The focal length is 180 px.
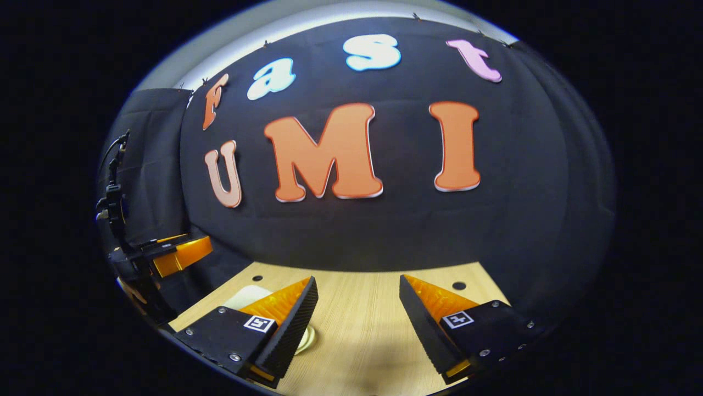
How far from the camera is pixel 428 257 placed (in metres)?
0.563

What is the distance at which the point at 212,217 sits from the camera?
2.272ft

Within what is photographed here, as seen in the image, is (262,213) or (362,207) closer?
(362,207)

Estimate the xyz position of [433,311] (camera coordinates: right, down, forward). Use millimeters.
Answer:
(50, 76, 82)

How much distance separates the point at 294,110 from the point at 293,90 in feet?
0.286

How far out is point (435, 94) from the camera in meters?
0.366

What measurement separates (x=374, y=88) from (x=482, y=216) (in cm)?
55.5

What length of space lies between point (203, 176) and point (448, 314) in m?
0.963

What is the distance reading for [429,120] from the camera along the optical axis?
1.309 feet

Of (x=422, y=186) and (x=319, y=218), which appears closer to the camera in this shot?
(x=422, y=186)

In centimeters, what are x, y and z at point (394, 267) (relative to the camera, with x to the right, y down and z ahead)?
(15.6, 26.7, 60.4)

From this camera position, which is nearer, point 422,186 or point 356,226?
point 422,186

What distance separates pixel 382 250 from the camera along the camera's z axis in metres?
0.582

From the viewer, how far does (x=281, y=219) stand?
0.609 metres

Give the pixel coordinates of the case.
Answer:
(244,297)

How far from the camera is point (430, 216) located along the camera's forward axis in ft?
1.647

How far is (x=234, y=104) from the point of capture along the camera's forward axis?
48.3 cm

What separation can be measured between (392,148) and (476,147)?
0.841 feet
